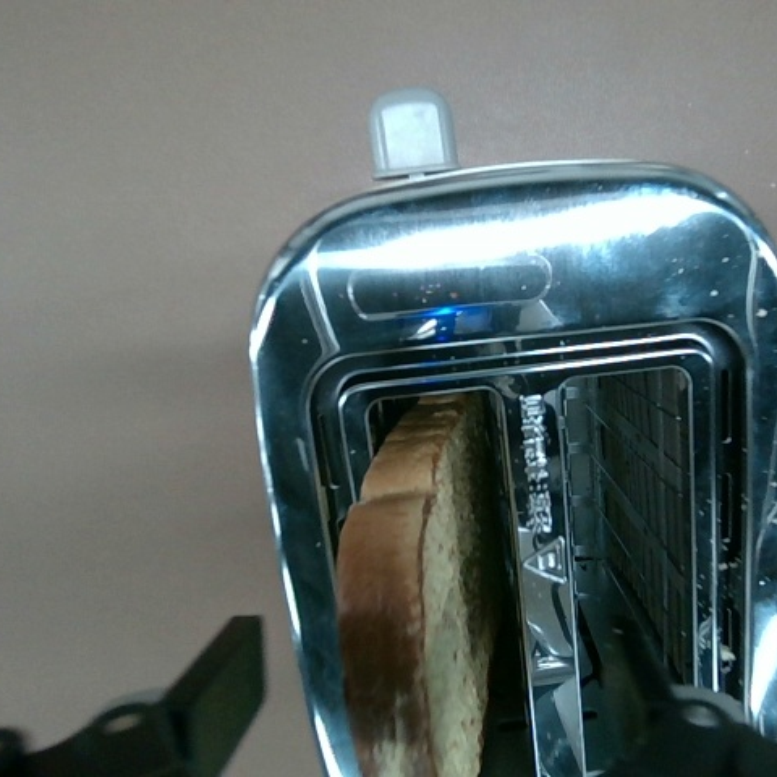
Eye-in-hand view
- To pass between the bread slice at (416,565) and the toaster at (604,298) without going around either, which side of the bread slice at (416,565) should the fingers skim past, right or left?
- Right
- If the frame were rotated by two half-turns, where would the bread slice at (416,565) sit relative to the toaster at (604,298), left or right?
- Left
